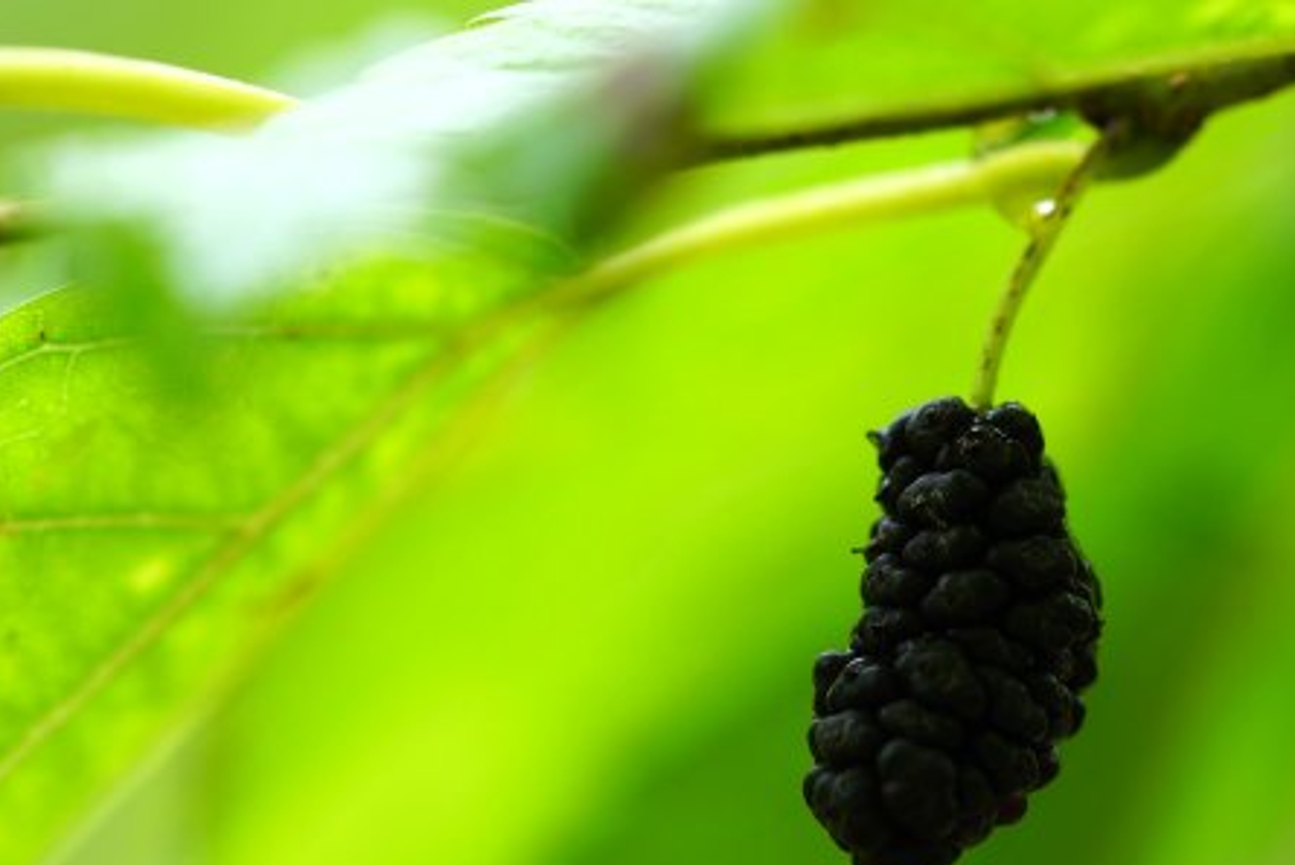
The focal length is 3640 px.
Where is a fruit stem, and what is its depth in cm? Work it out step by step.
Position in the image: (1031, 266)
Edge pixels: (973, 406), (1113, 126)
Apparent span = √((1113 − 973)² + (406 − 126)²) = 313 px
Physical span ≈ 1.3 cm
Depth = focal length × physical span ÷ apparent span = 3640 × 1.3 ÷ 313 = 15.1 cm
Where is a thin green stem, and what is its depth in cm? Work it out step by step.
Position in the image: (827, 211)
Edge pixels: (548, 298), (1084, 147)
Apparent span = √((1084 − 548)² + (298 − 147)²) = 557 px
Physical span ≈ 2.6 cm
Depth = focal length × physical span ÷ apparent span = 3640 × 2.6 ÷ 557 = 17.0 cm
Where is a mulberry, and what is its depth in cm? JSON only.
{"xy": [955, 648], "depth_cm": 15.0}
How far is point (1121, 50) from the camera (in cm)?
14.8
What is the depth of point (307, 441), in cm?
16.9
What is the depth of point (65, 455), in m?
0.16
